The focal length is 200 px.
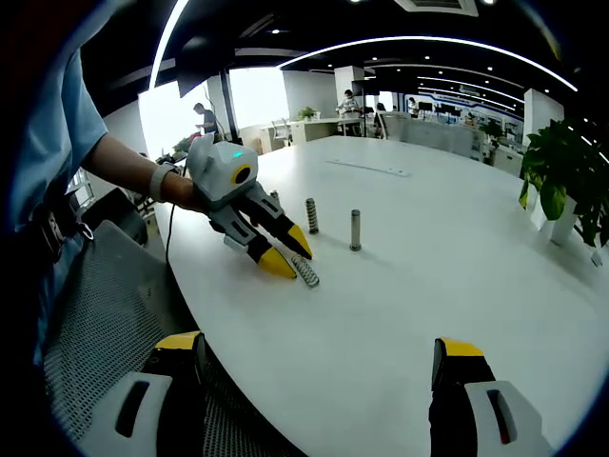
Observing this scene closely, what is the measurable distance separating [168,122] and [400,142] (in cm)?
428.5

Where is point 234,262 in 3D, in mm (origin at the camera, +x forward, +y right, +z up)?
(289, -120, -31)

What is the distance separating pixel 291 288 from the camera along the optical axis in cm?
23.8

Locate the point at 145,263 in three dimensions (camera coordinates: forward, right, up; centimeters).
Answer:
(25.9, -29.2, -3.7)

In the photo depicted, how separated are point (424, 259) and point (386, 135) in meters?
2.018

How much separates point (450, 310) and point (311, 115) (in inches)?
171.82

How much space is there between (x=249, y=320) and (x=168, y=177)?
22.1 centimetres

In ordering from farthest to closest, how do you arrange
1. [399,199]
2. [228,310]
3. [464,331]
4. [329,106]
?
[329,106]
[399,199]
[228,310]
[464,331]

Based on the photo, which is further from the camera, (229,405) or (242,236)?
(242,236)

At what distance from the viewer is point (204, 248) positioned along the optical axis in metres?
0.329

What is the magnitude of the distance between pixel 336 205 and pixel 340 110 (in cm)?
416.9

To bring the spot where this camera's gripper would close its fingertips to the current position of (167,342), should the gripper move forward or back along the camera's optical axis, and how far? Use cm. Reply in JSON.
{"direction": "back", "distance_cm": 5.2}

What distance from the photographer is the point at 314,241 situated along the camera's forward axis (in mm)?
309

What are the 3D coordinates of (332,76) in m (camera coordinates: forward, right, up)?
(4.241, 0.539, 4.645)

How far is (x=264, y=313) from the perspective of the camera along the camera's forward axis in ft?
0.692

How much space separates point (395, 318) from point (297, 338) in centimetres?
10.3

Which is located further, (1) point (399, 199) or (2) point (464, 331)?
(1) point (399, 199)

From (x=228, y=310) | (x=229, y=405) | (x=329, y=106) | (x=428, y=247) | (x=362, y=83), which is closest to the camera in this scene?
(x=229, y=405)

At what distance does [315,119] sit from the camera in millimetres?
3588

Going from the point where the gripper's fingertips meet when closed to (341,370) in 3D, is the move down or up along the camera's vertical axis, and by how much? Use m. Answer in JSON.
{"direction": "down", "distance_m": 0.052}

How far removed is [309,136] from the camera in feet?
11.004

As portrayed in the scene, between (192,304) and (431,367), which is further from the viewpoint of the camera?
(192,304)

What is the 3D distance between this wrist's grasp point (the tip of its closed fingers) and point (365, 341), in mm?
74

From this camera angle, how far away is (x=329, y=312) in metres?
0.205

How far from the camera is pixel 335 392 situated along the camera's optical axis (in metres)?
0.136

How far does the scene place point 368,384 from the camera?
13.8cm

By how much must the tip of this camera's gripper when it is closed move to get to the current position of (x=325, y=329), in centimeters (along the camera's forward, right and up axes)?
(6.4, 0.9, -2.6)
